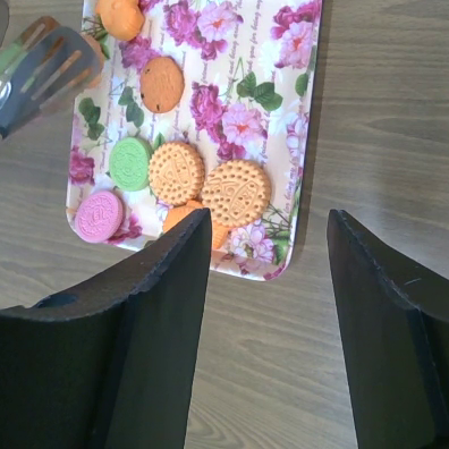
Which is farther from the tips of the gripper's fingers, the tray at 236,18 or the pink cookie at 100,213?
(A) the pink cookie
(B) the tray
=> A
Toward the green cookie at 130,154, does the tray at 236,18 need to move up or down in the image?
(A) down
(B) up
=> A
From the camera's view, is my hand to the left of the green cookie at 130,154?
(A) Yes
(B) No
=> B
